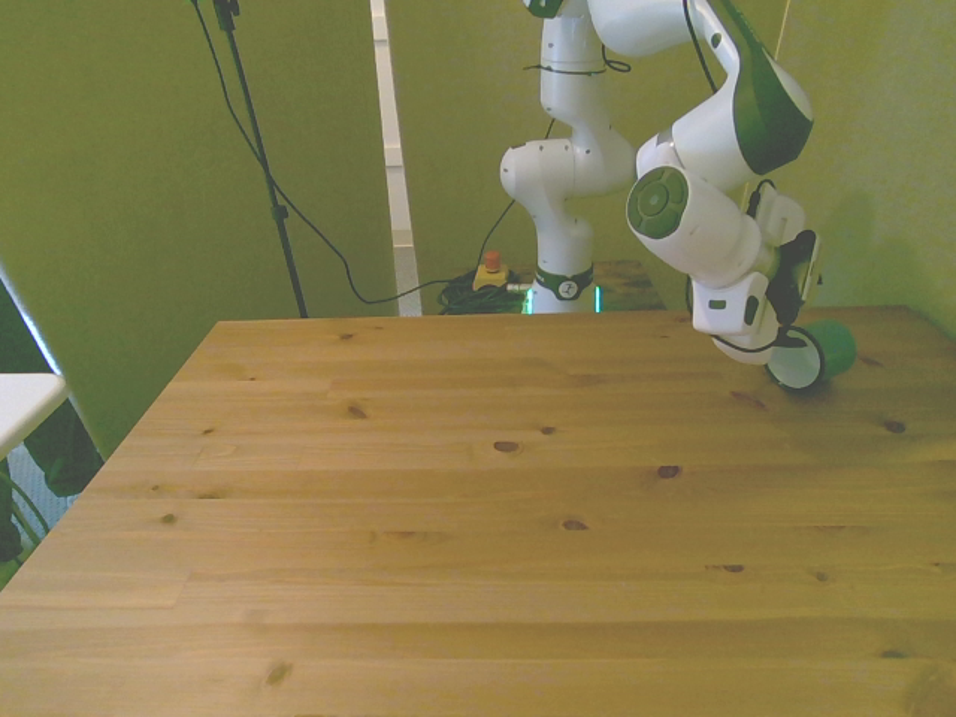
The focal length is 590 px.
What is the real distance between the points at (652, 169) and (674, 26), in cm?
20.9
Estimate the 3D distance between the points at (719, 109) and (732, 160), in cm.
5.1
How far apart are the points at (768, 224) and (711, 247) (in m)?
0.139
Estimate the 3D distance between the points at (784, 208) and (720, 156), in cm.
14.9
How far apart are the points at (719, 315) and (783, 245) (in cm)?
12.8
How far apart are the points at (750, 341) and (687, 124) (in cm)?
24.3
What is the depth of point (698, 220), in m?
0.555
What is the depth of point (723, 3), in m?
0.601
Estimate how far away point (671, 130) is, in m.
0.620
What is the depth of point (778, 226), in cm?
67.9
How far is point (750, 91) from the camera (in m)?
0.551
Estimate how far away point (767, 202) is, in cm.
67.2
